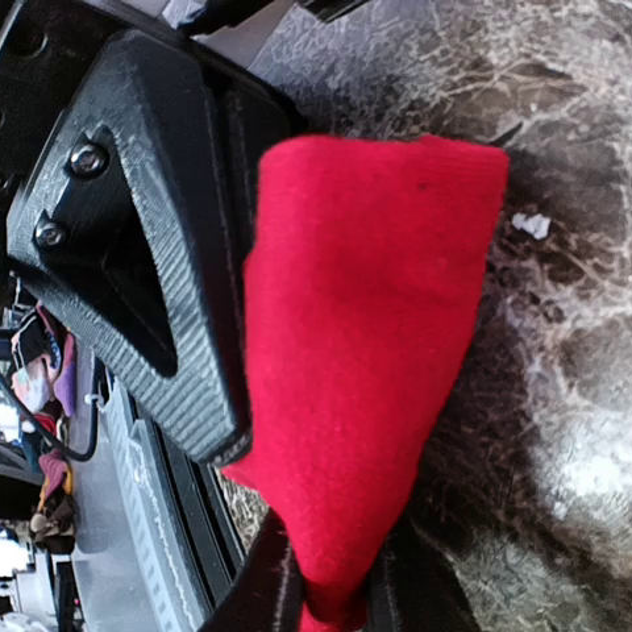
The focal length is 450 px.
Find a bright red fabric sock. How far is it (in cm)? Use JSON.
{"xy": [366, 263], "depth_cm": 5.9}
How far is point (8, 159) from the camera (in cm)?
8.3
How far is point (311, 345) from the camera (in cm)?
6.1
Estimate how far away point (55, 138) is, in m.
0.079
